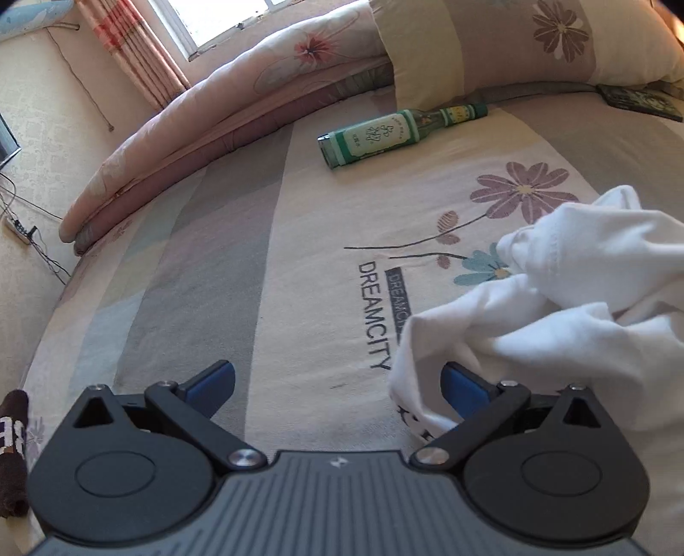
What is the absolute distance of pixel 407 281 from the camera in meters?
0.253

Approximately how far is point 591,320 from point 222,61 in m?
2.530

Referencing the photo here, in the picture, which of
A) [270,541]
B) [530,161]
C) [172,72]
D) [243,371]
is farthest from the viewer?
[172,72]

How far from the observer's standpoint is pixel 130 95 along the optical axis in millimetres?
1730

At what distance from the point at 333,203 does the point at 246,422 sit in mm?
254

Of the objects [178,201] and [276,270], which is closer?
[276,270]

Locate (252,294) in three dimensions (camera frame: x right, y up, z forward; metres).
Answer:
(-0.088, -0.006, 0.316)

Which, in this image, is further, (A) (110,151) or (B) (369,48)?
(A) (110,151)

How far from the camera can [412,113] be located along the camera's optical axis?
0.375 m

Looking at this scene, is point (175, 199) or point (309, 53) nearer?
point (309, 53)

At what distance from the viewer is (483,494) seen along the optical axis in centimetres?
4.7

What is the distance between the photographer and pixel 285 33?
20.05 inches

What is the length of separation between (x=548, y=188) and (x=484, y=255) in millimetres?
116

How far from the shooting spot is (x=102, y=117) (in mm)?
1627

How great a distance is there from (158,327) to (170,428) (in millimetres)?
337

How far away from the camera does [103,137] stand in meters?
1.640

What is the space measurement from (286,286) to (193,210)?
36.1cm

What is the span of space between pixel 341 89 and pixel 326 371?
617 millimetres

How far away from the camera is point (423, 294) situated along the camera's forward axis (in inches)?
9.39

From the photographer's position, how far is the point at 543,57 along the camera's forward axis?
30.1cm

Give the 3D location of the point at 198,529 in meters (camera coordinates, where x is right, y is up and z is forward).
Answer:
(-0.024, -0.041, 0.038)

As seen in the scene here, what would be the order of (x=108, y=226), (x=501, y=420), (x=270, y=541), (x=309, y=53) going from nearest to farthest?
1. (x=270, y=541)
2. (x=501, y=420)
3. (x=309, y=53)
4. (x=108, y=226)

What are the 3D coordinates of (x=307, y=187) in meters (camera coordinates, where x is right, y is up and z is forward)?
(-0.041, 0.136, 0.413)
